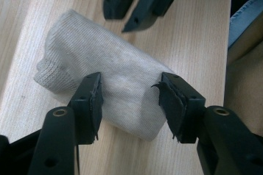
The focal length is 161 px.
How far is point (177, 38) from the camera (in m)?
0.139
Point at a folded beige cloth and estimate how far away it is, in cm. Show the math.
Position in the image: (111, 84)
Edge pixels: (45, 41), (158, 104)
Span in the image = √((158 - 45)² + (104 - 41)²) = 129 px
Physical span ≈ 7.7 cm
Depth = focal length · physical span / span in the image = 161 · 7.7 / 129 = 9.6 cm
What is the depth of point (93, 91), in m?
0.078
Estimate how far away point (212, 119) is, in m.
0.064
